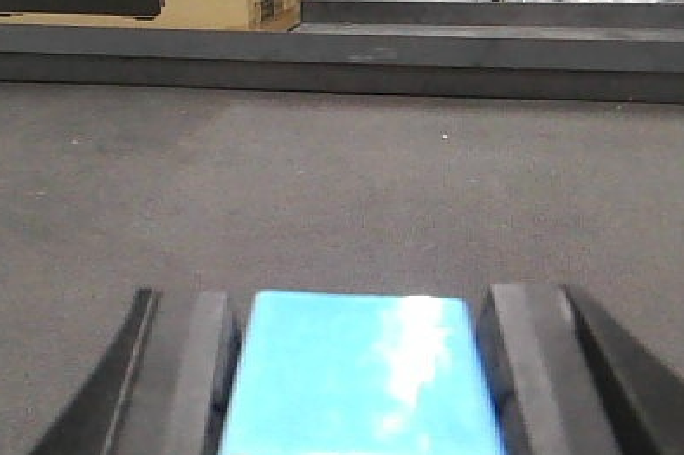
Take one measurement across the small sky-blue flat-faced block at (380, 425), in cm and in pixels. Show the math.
True size ≈ 2.7 cm
Opposite edges: (224, 425), (497, 425)
Size in pixels = 497 - 224 = 273 px
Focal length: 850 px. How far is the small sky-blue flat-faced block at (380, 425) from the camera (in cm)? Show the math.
Distance = focal length × true size / size in pixels = 850 × 2.7 / 273 = 8.4 cm
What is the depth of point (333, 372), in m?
0.094
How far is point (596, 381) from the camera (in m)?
0.091
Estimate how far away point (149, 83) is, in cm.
107.1
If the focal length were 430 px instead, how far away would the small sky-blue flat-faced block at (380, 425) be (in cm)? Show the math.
Distance = focal length × true size / size in pixels = 430 × 2.7 / 273 = 4.3 cm
